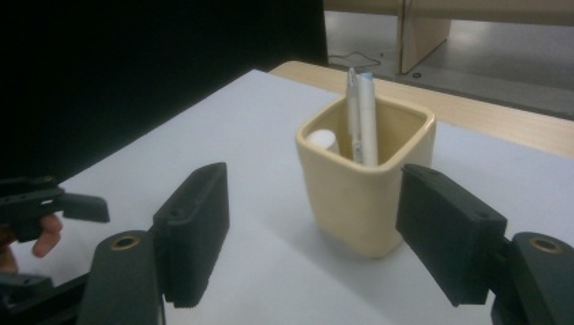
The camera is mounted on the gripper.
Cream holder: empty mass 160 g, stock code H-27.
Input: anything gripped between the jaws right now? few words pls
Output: No, jaws are open
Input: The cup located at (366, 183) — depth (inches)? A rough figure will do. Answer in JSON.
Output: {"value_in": 7}
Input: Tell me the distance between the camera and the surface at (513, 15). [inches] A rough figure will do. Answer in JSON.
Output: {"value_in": 49}
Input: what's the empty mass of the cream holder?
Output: The cream holder's empty mass is 160 g.
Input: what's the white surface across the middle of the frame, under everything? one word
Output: Table
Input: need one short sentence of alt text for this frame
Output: A robot gripper with open jaws facing a cream-coloured holder with pens on a white table.
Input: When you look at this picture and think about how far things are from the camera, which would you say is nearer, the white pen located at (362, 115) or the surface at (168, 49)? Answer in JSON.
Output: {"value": "white pen located at (362, 115)"}
